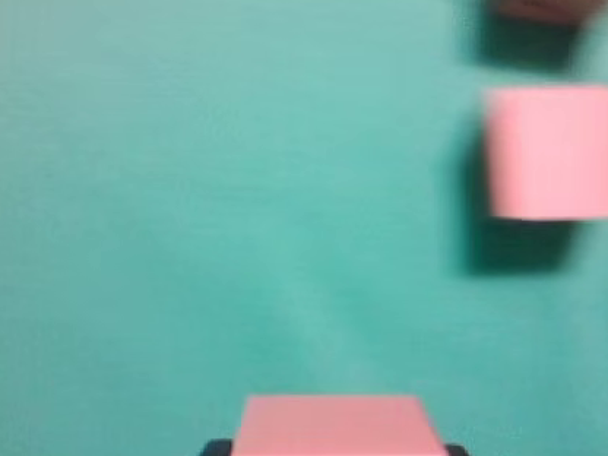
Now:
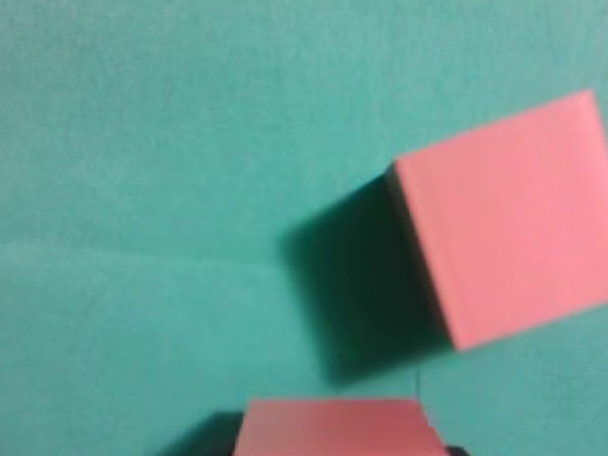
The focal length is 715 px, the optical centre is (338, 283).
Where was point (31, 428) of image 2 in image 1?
out of view
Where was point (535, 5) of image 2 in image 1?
out of view
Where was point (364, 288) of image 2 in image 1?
out of view
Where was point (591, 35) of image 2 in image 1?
out of view
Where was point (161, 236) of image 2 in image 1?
out of view
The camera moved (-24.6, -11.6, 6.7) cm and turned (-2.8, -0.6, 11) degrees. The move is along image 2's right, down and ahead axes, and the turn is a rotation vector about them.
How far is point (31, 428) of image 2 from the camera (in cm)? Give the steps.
Same point in image 1: out of view, so can't triangulate
Estimated depth ≈ 14.5 cm
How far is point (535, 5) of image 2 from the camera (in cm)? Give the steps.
Same point in image 1: out of view, so can't triangulate
Estimated depth ≈ 13.0 cm
